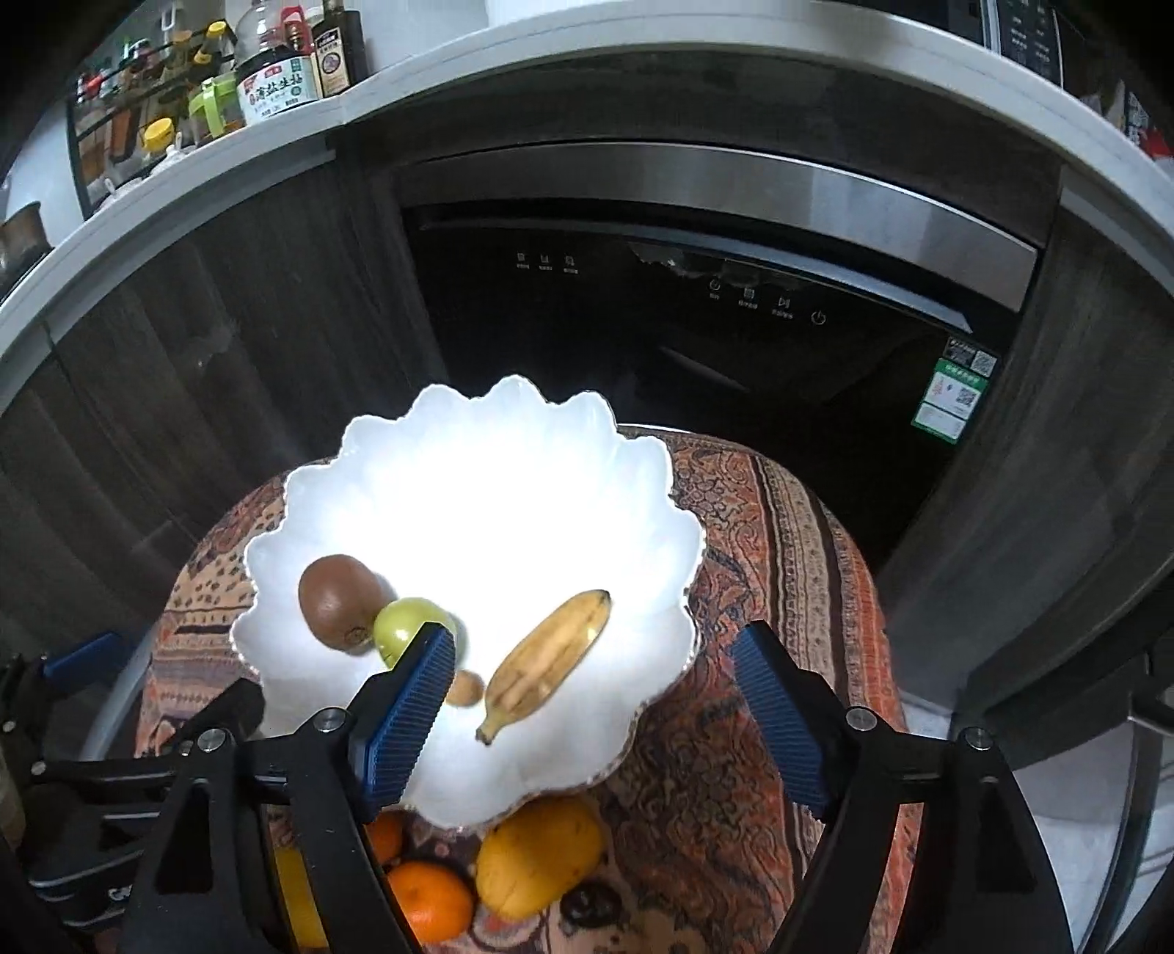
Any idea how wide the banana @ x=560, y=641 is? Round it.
3 centimeters
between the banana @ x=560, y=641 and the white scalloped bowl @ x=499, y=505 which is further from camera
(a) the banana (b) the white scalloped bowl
b
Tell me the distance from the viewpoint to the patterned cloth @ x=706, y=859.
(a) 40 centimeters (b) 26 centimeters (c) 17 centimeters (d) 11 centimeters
c
